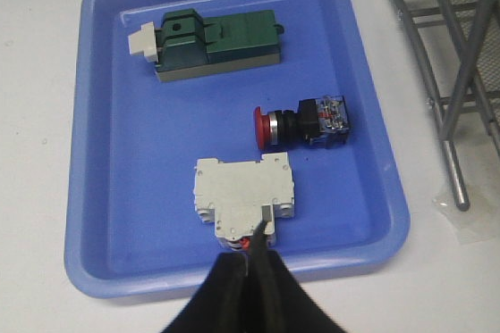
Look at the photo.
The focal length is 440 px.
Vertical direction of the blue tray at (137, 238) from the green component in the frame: down
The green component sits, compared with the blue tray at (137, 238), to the right in the photo.
